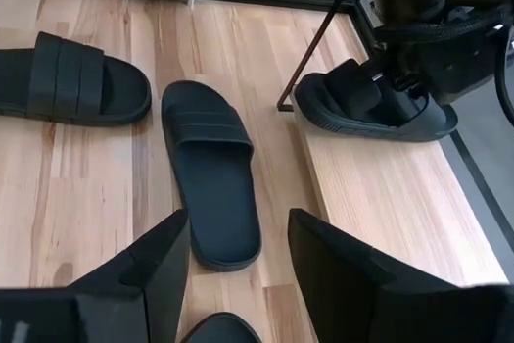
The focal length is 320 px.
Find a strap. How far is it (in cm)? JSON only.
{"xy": [41, 102], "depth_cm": 34.4}
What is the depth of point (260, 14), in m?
0.558
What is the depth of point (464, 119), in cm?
188.2
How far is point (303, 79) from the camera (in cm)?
37.0
